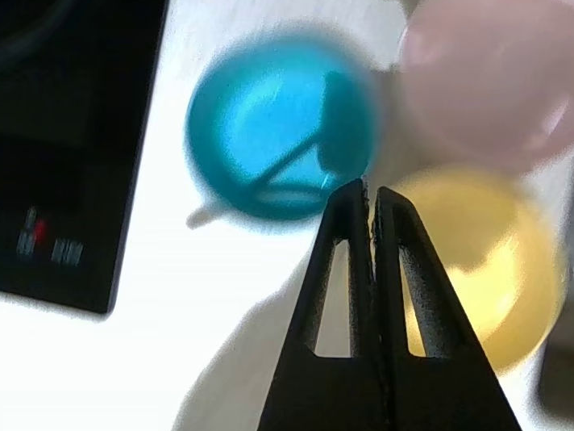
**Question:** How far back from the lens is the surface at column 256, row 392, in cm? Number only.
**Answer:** 35.5

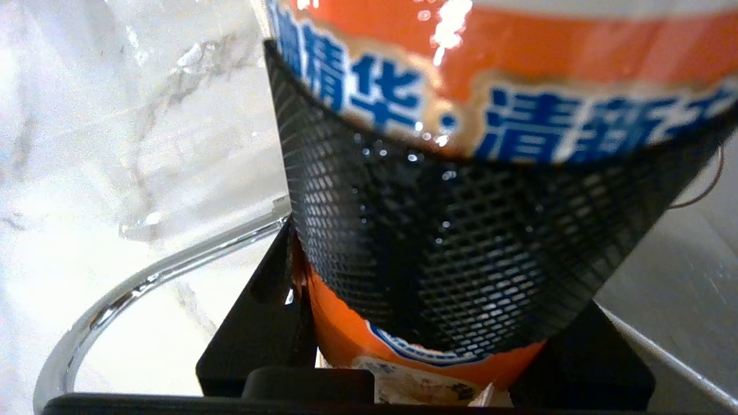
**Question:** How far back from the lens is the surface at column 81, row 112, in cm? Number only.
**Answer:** 36.0

